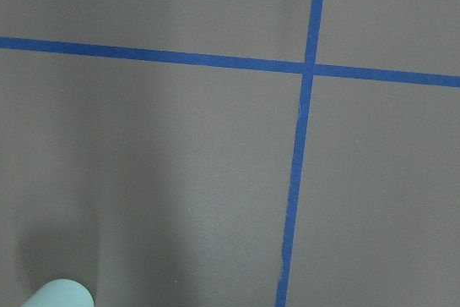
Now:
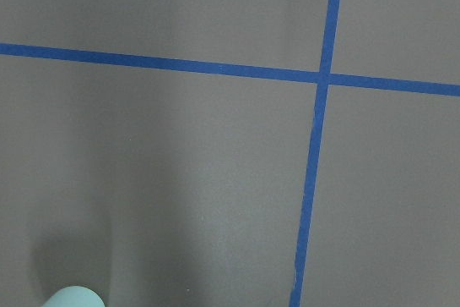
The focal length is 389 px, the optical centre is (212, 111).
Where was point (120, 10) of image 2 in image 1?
[104, 1]
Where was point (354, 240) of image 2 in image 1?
[339, 229]
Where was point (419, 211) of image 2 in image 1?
[404, 199]
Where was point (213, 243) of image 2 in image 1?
[200, 235]
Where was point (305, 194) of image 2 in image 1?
[291, 185]
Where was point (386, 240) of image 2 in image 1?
[372, 229]
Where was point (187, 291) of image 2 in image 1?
[175, 282]
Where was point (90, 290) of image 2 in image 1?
[78, 283]
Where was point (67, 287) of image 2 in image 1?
[54, 281]
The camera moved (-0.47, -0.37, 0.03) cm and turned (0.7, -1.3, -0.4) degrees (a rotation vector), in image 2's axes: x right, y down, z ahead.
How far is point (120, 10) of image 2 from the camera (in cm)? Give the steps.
In image 1: (104, 1)
Lens distortion: small
With the camera's turn undone = (104, 1) rotated by (-0.7, 1.3, 0.4) degrees = (115, 6)
Disparity in x = 115 - 120 = -5 px, too small to triangulate
Depth ≈ 34.5 cm
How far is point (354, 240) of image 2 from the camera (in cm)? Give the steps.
In image 1: (339, 229)
Lens distortion: small
With the camera's turn undone = (339, 229) rotated by (-0.7, 1.3, 0.4) degrees = (348, 236)
Disparity in x = 348 - 354 = -6 px, too small to triangulate
Depth ≈ 37.2 cm
